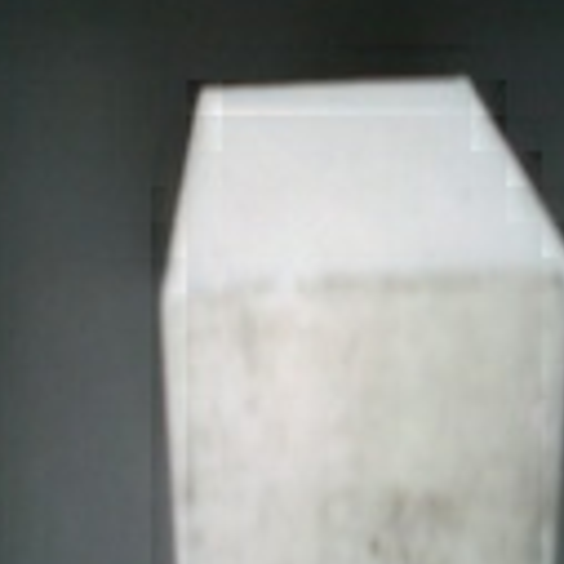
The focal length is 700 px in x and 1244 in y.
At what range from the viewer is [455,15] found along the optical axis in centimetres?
10.3

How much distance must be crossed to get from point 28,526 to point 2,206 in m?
0.032

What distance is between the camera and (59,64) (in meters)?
0.105

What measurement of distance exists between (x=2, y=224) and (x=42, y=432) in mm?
21

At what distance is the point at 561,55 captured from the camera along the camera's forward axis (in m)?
0.105

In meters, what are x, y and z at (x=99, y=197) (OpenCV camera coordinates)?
(-0.028, -0.007, 0.109)

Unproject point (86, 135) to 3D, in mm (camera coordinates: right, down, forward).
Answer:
(-29, -12, 107)

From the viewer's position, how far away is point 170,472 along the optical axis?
118mm

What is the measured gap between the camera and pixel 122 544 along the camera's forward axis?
0.121 m

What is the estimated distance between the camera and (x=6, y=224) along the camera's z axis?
109 millimetres

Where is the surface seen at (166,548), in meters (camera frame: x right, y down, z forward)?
(-0.020, 0.026, 0.121)

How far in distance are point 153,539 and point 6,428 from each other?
26 mm

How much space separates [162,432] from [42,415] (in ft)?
0.063

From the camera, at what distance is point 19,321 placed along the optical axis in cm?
11.2

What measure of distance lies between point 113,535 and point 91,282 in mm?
26

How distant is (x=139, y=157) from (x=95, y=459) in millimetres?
31

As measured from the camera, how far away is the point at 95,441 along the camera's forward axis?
0.117m

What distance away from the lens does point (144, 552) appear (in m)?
0.121
